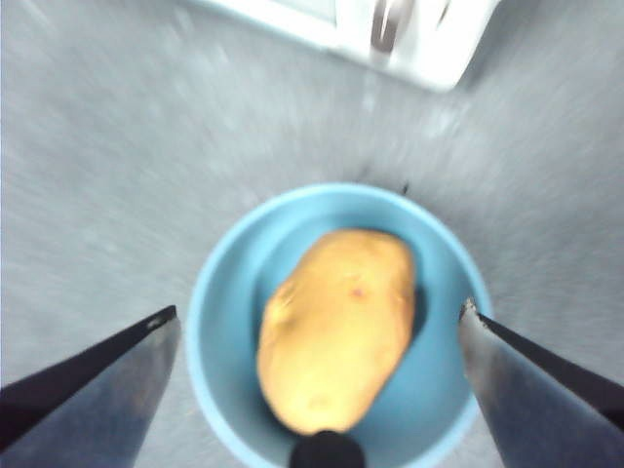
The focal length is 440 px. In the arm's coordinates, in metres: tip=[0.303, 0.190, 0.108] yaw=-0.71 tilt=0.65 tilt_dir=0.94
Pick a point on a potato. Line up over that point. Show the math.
Potato: pixel (338, 319)
Going straight down, the gripper lands at: (325, 327)
Gap right in the picture ~ 0.005 m
Gap up in the picture ~ 0.003 m
Picture right, in the arm's axes = (cos(yaw), sin(yaw)) = (cos(-0.71), sin(-0.71)) = (0.758, -0.652)
Picture up, in the arm's axes = (-sin(yaw), cos(yaw)) = (0.652, 0.758)
Move = gap right * picture right + gap up * picture up = 0.005 * (0.758, -0.652) + 0.003 * (0.652, 0.758) = (0.006, -0.001) m
New position = tip + move = (0.303, 0.190) + (0.006, -0.001) = (0.309, 0.189) m
Length of the move = sqrt(0.006**2 + (-0.001)**2) = 0.006 m
Lined up before the move (within 0.02 m)? 0.006 < 0.02, so yes
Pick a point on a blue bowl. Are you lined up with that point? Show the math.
Blue bowl: pixel (423, 409)
Going straight down, the gripper lands at: (325, 327)
Gap right in the picture ~ 0.041 m
Gap up in the picture ~ -0.033 m
Picture right, in the arm's axes = (cos(yaw), sin(yaw)) = (cos(-0.71), sin(-0.71)) = (0.758, -0.652)
Picture up, in the arm's axes = (-sin(yaw), cos(yaw)) = (0.652, 0.758)
Move = gap right * picture right + gap up * picture up = 0.041 * (0.758, -0.652) + (-0.033) * (0.652, 0.758) = (0.010, -0.052) m
New position = tip + move = (0.303, 0.190) + (0.010, -0.052) = (0.313, 0.138) m
Length of the move = sqrt(0.010**2 + (-0.052)**2) = 0.053 m
Lined up (within 0.02 m)? 0.053 >= 0.02, so no
